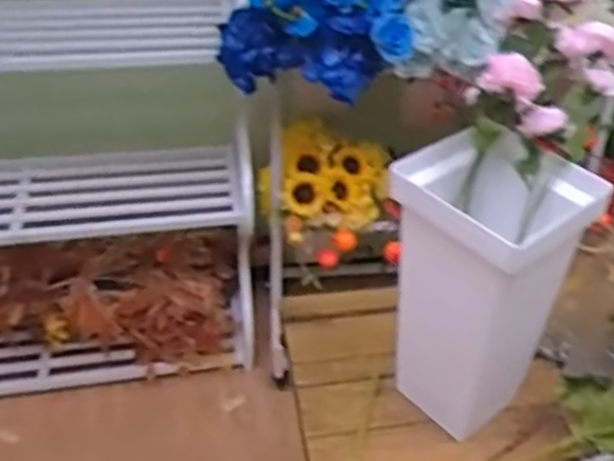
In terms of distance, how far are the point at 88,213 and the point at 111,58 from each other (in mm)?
373

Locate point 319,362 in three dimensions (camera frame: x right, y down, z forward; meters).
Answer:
(0.018, 0.171, 1.042)

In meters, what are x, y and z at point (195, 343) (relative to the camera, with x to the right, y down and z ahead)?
(-0.241, 0.245, 1.781)

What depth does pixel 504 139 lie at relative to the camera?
82.7 centimetres

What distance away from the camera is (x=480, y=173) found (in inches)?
34.72

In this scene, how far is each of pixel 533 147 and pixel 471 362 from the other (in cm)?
24.1

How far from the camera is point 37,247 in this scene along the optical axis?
1.761 metres

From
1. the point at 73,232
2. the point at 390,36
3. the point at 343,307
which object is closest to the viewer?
the point at 343,307

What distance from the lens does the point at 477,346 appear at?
2.704 feet

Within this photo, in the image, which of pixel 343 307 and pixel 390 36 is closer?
pixel 343 307

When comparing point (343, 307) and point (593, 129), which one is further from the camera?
point (593, 129)

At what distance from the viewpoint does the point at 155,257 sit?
72.96 inches

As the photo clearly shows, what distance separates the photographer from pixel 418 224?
770 mm

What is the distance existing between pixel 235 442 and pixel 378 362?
0.777 meters

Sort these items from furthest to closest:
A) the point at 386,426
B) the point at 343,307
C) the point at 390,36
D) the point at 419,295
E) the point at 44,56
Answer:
the point at 44,56 → the point at 390,36 → the point at 343,307 → the point at 386,426 → the point at 419,295

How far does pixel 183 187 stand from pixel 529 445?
3.741 feet

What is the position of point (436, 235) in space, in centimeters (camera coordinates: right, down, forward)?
(12.8, 0.4, 76.6)

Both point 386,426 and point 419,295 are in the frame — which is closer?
point 419,295

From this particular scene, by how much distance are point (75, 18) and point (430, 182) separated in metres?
1.036

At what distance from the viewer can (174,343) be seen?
1.804 m

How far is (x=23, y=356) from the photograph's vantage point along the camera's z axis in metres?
1.953

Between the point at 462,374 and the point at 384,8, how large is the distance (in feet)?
2.422

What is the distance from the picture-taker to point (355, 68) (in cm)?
135.5
